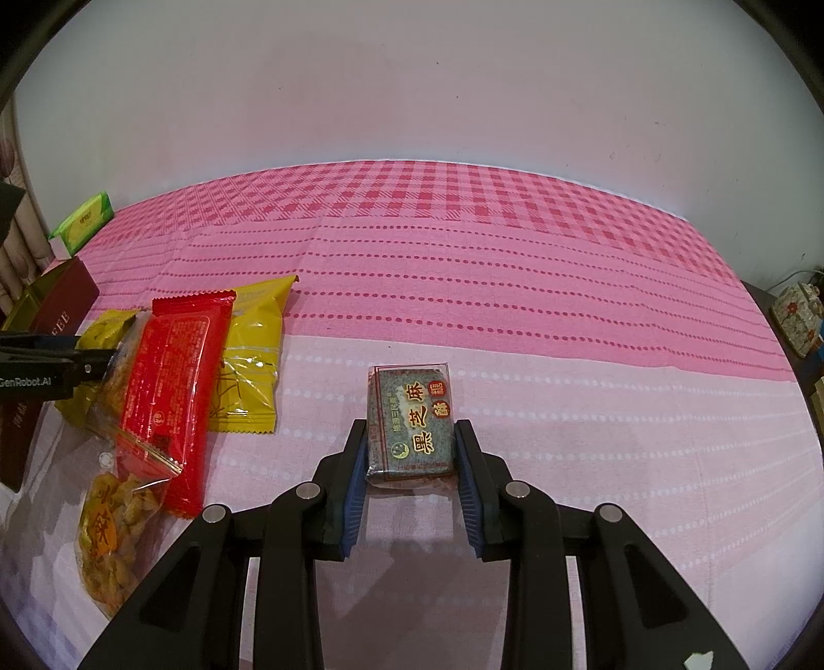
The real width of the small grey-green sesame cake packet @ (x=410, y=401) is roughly 3 centimeters.
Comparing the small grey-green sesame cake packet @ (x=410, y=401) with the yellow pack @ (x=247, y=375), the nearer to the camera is the small grey-green sesame cake packet.
